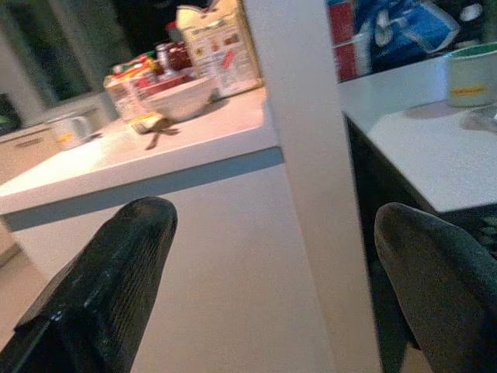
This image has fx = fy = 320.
Judging by the image, how wide do you think the mug located at (71, 128) is? Reply in plain English.
It measures about 88 mm.
I want to know how far the mug located at (71, 128) is from the camera. Reply in plain English.
The mug located at (71, 128) sits about 779 mm away.
